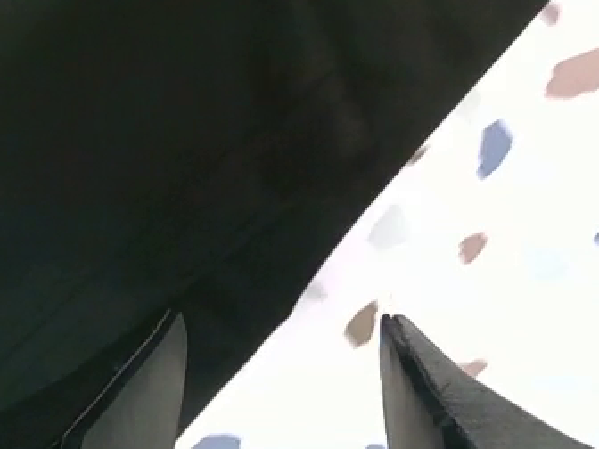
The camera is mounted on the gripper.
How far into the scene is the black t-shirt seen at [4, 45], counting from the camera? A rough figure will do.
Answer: 152 mm
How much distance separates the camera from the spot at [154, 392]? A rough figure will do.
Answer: 118 mm
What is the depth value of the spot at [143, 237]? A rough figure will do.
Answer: 175 mm
